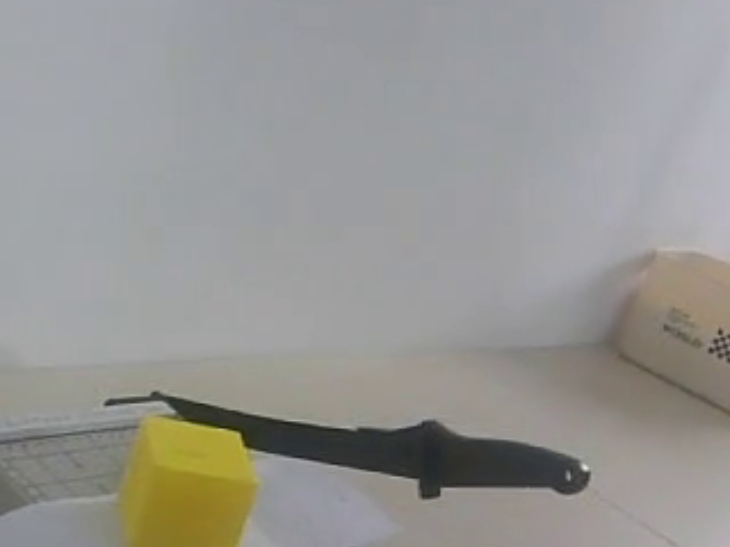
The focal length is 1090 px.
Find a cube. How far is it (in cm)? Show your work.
Position in the image: (188, 488)
Endpoints: (124, 481), (251, 508)
Apparent span = sqrt((251 - 124)^2 + (508 - 481)^2) = 130 px
Actual span ≈ 7.4 cm
Depth = focal length * actual span / apparent span = 1090 * 7.4 / 130 = 62.0 cm
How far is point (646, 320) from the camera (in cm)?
143.7
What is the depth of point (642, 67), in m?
1.20
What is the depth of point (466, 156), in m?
1.09
